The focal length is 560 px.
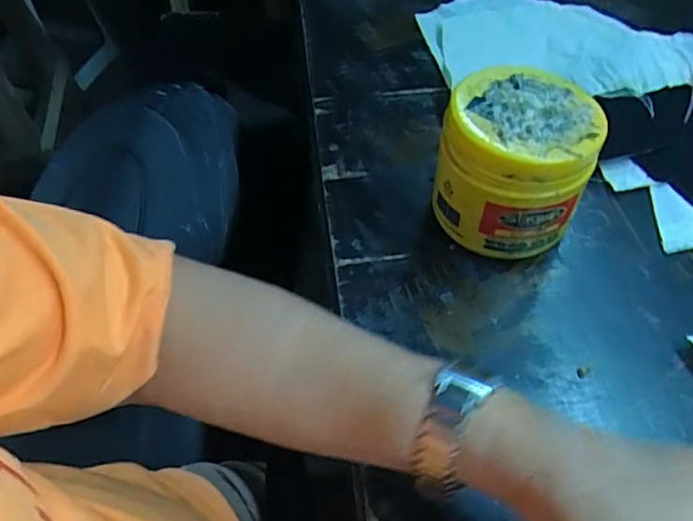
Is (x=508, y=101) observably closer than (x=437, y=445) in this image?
No

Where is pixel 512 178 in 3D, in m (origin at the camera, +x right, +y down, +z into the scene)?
(0.093, -0.046, 0.315)

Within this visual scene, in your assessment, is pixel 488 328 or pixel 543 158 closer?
pixel 543 158

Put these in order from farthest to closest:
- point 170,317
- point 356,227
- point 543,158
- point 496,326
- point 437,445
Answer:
1. point 356,227
2. point 496,326
3. point 543,158
4. point 170,317
5. point 437,445

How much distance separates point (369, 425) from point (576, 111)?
21.8 cm

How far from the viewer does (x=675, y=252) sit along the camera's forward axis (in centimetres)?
37.7

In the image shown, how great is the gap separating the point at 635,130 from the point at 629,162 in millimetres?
31

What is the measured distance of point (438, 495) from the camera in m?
0.255

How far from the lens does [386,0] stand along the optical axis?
22.22 inches

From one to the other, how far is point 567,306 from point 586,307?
12 mm

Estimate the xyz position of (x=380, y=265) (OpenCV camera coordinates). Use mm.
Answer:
(23, 4, 382)

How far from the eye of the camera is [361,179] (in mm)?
432

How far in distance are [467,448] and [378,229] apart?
203mm

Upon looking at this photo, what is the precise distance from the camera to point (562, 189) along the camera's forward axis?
12.69 inches

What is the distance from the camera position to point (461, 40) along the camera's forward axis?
0.499 meters

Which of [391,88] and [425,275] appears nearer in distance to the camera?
[425,275]

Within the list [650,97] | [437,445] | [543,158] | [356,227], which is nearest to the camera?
[437,445]

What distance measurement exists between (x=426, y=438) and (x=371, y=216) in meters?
0.204

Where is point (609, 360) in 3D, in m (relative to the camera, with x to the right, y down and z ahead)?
(0.157, 0.060, 0.336)

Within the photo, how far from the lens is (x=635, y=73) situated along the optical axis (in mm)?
456

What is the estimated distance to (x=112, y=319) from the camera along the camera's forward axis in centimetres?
24.3

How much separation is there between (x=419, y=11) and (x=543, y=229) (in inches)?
11.56

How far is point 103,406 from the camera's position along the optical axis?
0.282 meters
